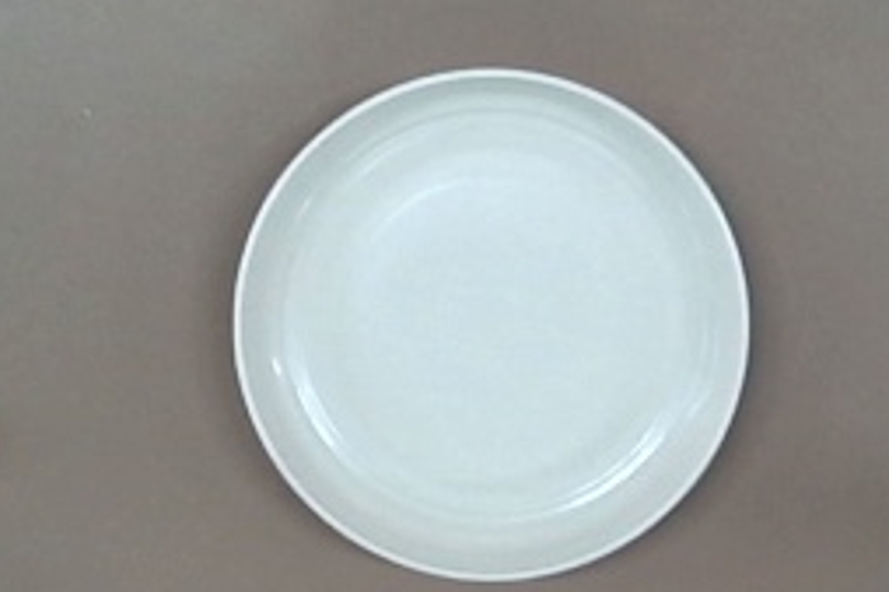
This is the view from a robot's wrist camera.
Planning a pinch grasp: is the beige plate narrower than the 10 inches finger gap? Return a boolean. True
